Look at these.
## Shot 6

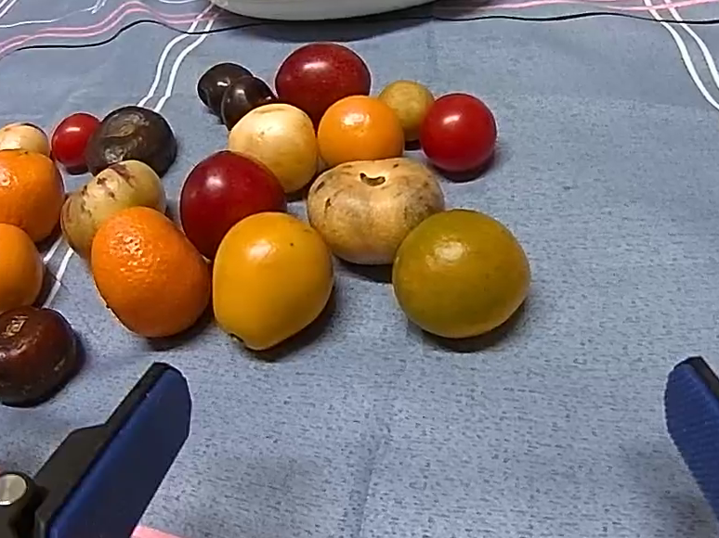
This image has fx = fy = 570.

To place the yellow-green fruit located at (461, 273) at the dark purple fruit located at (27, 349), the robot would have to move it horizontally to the left in the image.
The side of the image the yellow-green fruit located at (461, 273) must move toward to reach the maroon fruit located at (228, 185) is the left.
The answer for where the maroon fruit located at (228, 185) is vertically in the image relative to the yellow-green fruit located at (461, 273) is up.
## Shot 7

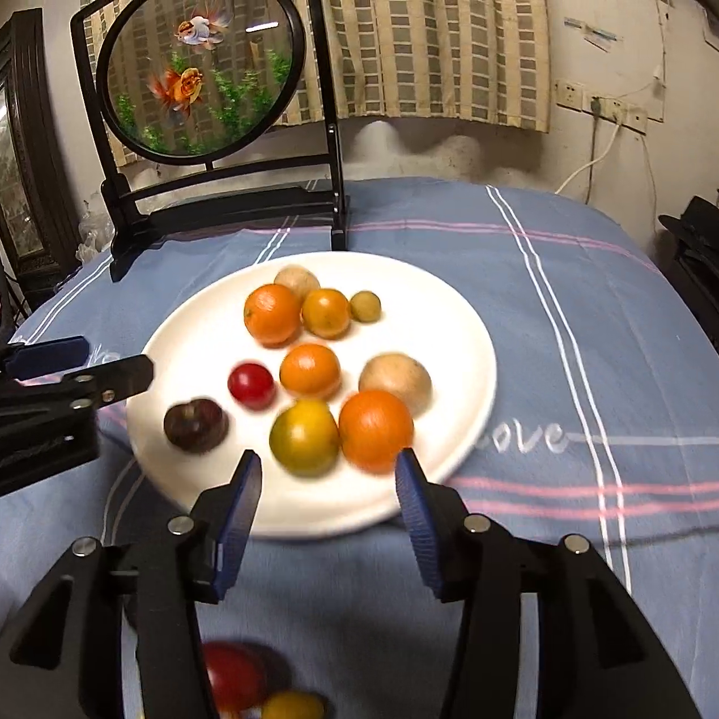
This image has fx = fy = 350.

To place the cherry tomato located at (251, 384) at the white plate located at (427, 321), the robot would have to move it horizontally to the right in the image.
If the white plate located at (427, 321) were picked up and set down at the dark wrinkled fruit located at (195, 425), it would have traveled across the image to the left.
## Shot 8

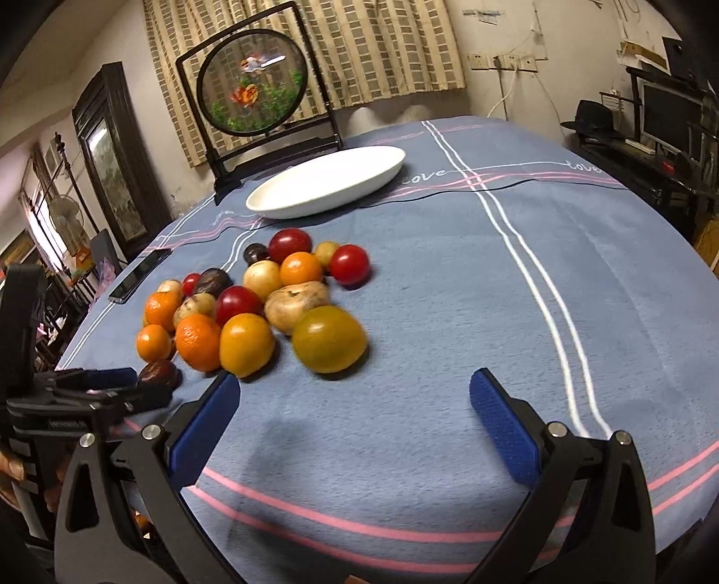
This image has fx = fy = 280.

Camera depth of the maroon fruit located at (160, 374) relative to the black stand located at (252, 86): closer.
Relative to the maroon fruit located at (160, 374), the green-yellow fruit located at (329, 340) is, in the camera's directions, 5.5 in to the right, 1.5 in up and 1.1 in back.
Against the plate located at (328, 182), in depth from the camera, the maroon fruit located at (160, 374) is closer.
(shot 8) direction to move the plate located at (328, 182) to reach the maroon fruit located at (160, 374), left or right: left
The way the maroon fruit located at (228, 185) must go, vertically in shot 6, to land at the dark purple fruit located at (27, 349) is down.
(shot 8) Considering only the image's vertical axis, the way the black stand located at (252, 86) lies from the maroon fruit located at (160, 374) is up.
